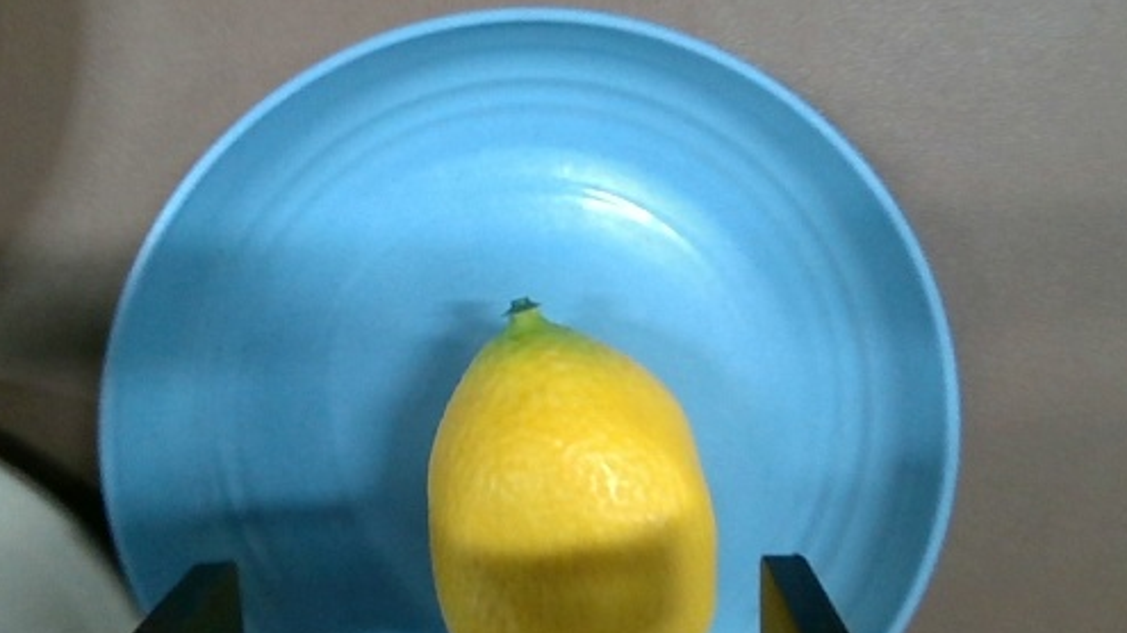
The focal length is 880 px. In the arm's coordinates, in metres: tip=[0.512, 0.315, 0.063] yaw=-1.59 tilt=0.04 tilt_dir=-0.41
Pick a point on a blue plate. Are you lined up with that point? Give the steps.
Blue plate: at (604, 167)
Spot straight below the gripper: (503, 559)
Error right in the image ≈ 0.024 m
Error up in the image ≈ 0.074 m
Image right, in the arm's axes = (cos(yaw), sin(yaw)) = (cos(-1.59), sin(-1.59)) = (-0.019, -1.000)
Image up, in the arm's axes = (-sin(yaw), cos(yaw)) = (1.000, -0.019)
Move = error right × image right + error up × image up = 0.024 × (-0.019, -1.000) + 0.074 × (1.000, -0.019) = (0.074, -0.025) m
Goal = tip + move = (0.512, 0.315) + (0.074, -0.025) = (0.586, 0.290) m
Distance to move = √(0.074² + (-0.025)²) = 0.078 m
Lined up (within 0.02 m)? 0.078 ≥ 0.02, so no
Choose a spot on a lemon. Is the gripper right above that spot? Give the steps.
Lemon: at (572, 529)
Spot straight below the gripper: (503, 559)
Error right in the image ≈ 0.014 m
Error up in the image ≈ 0.005 m
Image right, in the arm's axes = (cos(yaw), sin(yaw)) = (cos(-1.59), sin(-1.59)) = (-0.019, -1.000)
Image up, in the arm's axes = (-sin(yaw), cos(yaw)) = (1.000, -0.019)
Move = error right × image right + error up × image up = 0.014 × (-0.019, -1.000) + 0.005 × (1.000, -0.019) = (0.005, -0.014) m
Goal = tip + move = (0.512, 0.315) + (0.005, -0.014) = (0.517, 0.301) m
Distance to move = √(0.005² + (-0.014)²) = 0.015 m
Lined up (within 0.02 m)? 0.015 < 0.02, so yes
